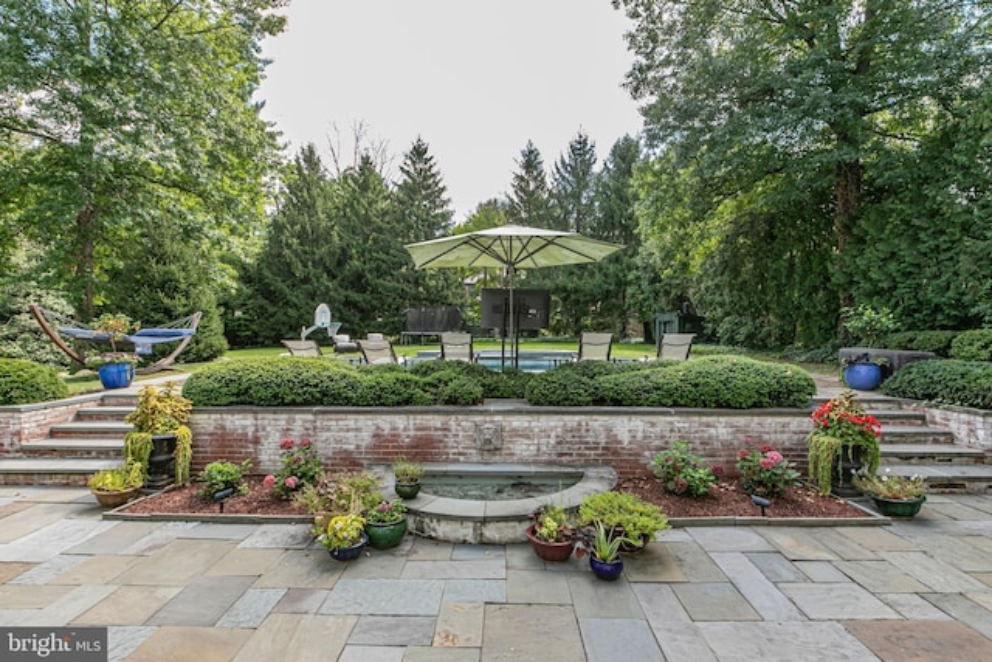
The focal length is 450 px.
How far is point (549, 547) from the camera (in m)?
3.25
